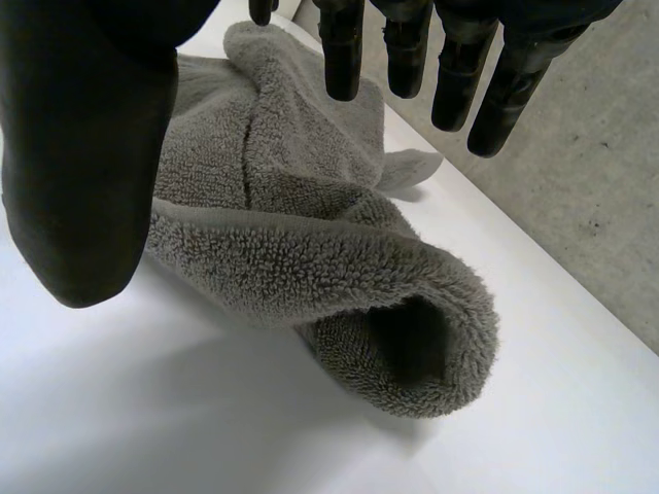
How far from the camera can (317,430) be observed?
21.6cm

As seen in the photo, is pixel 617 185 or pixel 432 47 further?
pixel 432 47

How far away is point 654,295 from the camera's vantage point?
0.561m

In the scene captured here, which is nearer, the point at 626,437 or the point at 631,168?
the point at 626,437

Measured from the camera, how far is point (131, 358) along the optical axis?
19.3 centimetres

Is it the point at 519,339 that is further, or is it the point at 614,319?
the point at 614,319

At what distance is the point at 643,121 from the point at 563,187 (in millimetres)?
128

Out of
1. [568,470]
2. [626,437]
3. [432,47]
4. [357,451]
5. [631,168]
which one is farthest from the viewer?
[432,47]

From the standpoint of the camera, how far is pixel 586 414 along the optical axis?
360 mm

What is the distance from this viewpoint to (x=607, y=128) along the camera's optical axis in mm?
583

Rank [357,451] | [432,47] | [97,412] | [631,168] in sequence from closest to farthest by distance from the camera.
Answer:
[97,412]
[357,451]
[631,168]
[432,47]

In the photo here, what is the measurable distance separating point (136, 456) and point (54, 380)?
48 mm

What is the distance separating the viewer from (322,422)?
22.0 cm

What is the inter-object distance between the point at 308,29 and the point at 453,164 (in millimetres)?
493

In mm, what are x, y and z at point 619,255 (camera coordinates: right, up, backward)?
(427, -18, -584)

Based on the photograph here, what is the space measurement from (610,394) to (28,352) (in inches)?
19.35

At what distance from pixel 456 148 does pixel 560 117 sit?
0.556 ft

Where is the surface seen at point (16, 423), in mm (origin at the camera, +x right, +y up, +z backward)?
(-120, -70, -157)

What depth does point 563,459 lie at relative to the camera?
30.3 centimetres

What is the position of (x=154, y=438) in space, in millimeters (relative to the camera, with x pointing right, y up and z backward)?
(-75, -85, -175)

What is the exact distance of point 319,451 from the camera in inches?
8.20

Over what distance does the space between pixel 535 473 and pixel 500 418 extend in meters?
0.039

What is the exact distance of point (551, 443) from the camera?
30.6 centimetres
